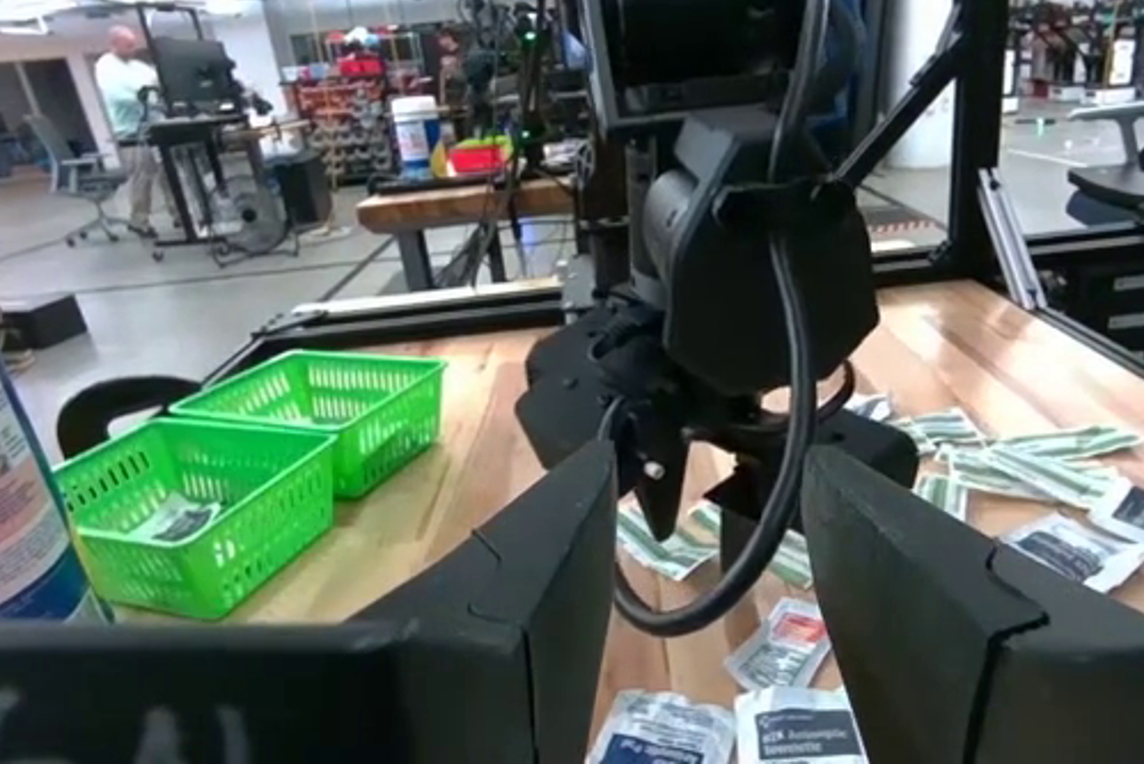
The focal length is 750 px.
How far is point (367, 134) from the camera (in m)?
4.652
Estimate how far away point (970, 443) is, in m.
0.466
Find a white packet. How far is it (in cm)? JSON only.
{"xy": [675, 730], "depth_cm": 29.0}
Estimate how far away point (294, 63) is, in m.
4.496
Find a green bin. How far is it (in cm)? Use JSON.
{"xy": [280, 398], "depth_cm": 57.2}
